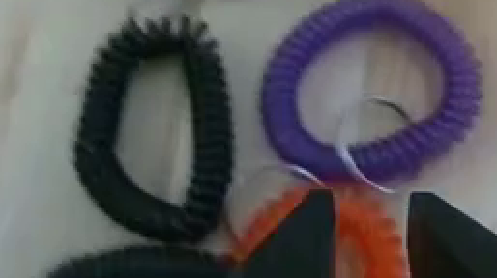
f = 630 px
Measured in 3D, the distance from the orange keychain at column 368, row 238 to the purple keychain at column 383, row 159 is 0.7 inches.
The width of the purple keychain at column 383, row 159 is 2.1 inches.
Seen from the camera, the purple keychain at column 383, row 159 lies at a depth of 5.8 inches.
